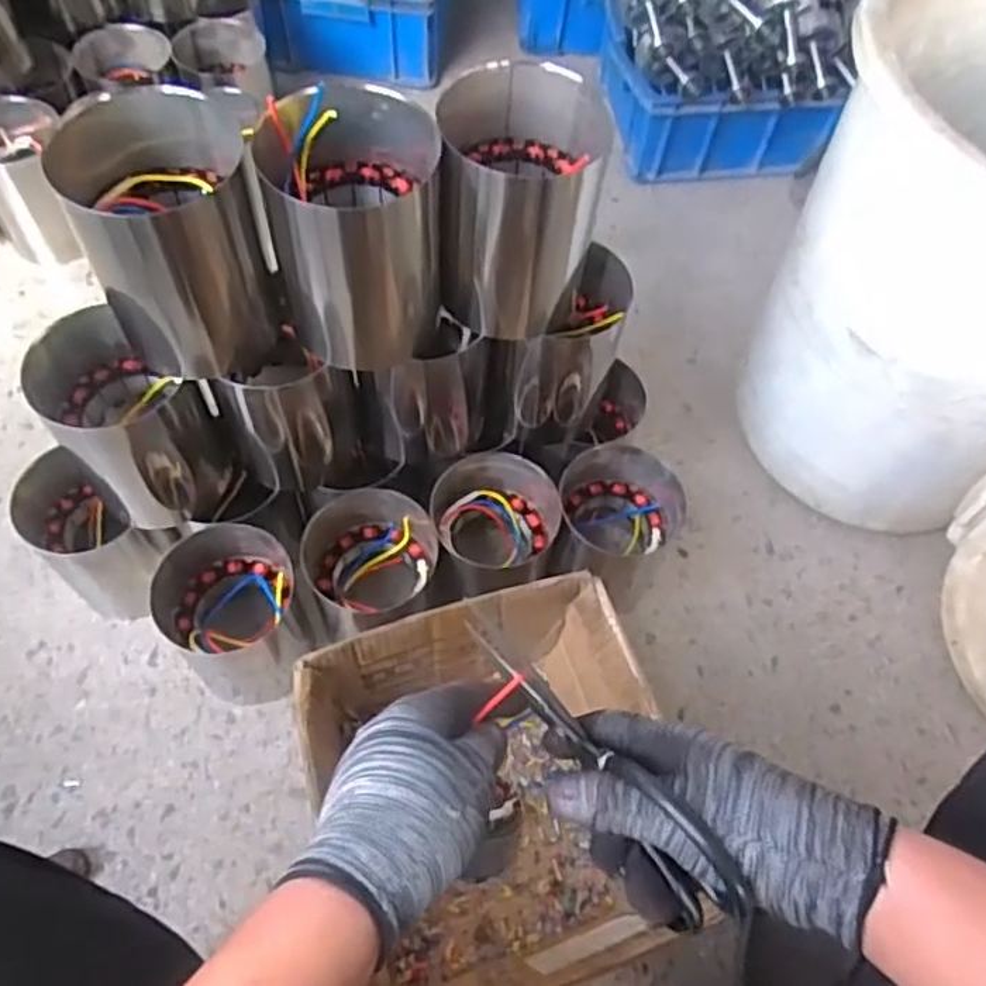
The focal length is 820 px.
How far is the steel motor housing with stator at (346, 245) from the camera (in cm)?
61.6
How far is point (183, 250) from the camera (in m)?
0.55
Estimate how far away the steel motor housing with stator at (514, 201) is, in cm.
64.6
